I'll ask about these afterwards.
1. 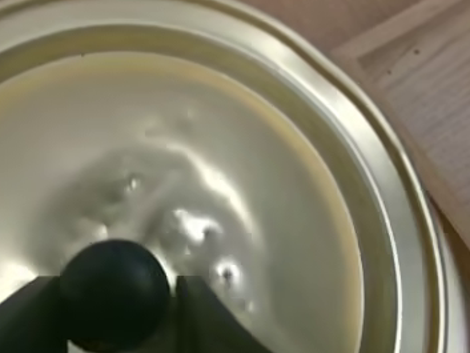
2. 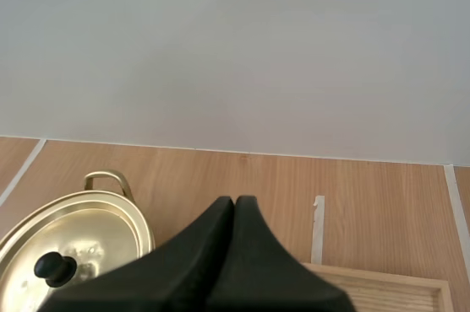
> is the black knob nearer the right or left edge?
left
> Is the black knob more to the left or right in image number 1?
left
